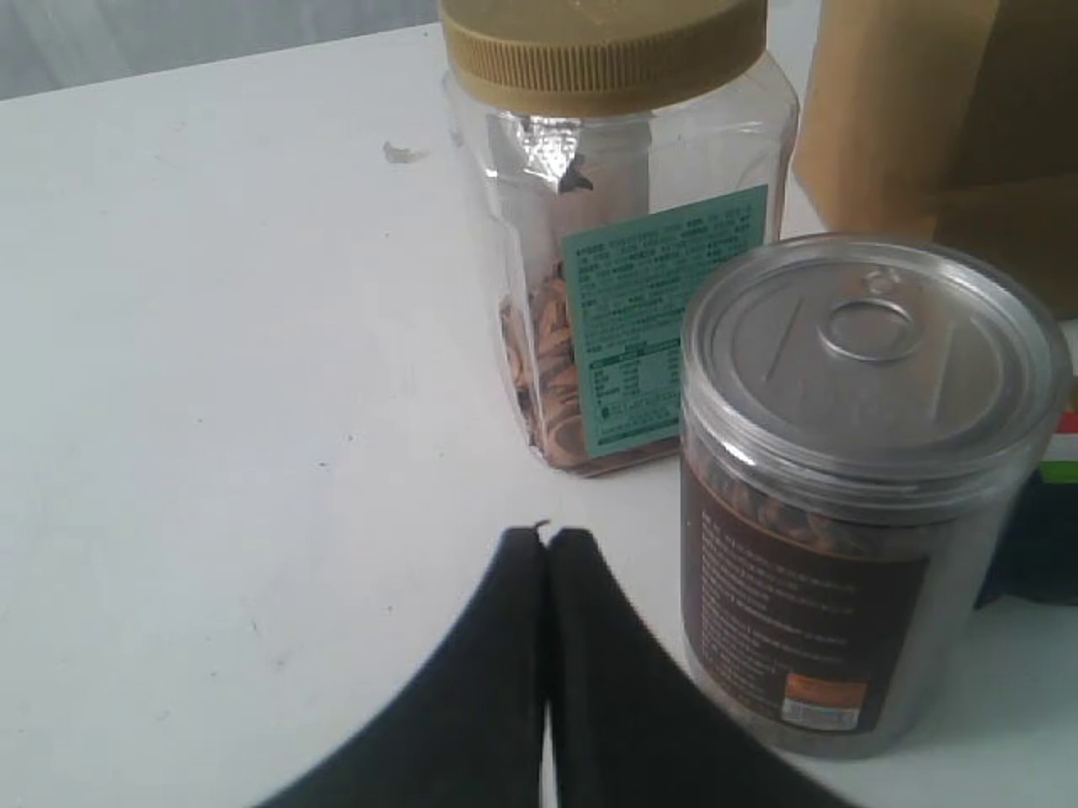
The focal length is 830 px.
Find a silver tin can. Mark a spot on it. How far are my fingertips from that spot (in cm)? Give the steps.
Where the fingertips would meet: pixel (548, 587), depth ≈ 12.0 cm
Silver tin can: pixel (866, 489), depth ≈ 15.3 cm
Ahead = object depth - fingertip depth = 15.3 - 12.0 = 3.3 cm
Right of the fingertips ≈ 5.9 cm
Down from the fingertips ≈ -0.9 cm
Distance = √(ahead² + right² + down²) = √(3.3² + 5.9² + (-0.9)²) = 6.8 cm
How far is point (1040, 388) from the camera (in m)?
0.16
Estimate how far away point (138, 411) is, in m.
0.37
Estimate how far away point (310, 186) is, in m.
0.50
